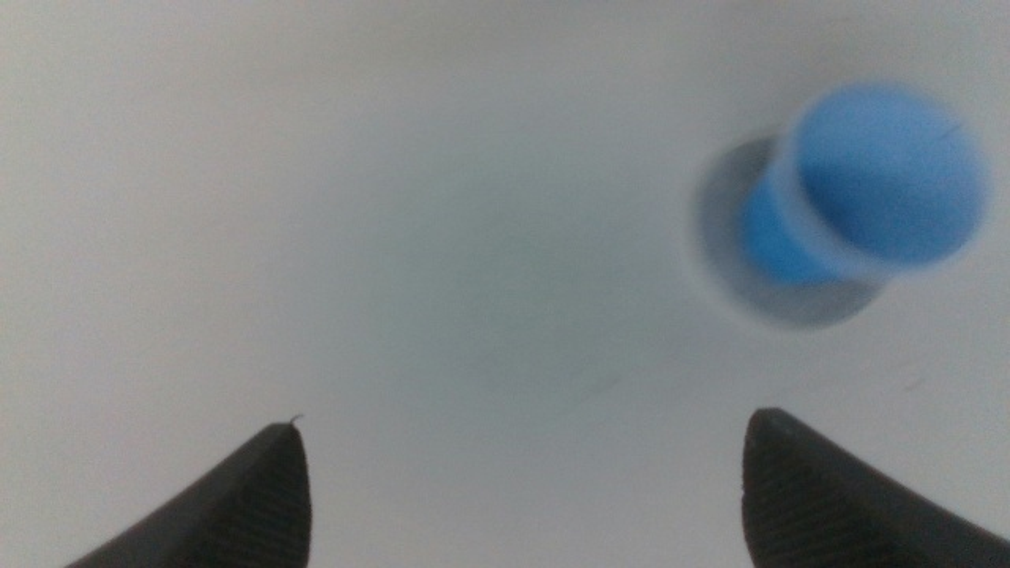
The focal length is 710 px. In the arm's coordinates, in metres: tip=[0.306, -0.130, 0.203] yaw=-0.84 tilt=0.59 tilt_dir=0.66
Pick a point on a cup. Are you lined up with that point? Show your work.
Cup: pixel (876, 179)
Spot straight below the gripper: (505, 445)
Gap right in the image ≈ 0.147 m
Gap up in the image ≈ 0.095 m
Image right, in the arm's axes = (cos(yaw), sin(yaw)) = (cos(-0.84), sin(-0.84)) = (0.667, -0.745)
Image up, in the arm's axes = (-sin(yaw), cos(yaw)) = (0.745, 0.667)
Move = gap right * image right + gap up * image up = 0.147 * (0.667, -0.745) + 0.095 * (0.745, 0.667) = (0.169, -0.046) m
New position = tip + move = (0.306, -0.130) + (0.169, -0.046) = (0.475, -0.176) m
Distance to move = sqrt(0.169^2 + (-0.046)^2) = 0.175 m
Lined up (within 0.02 m)? 0.175 >= 0.02, so no
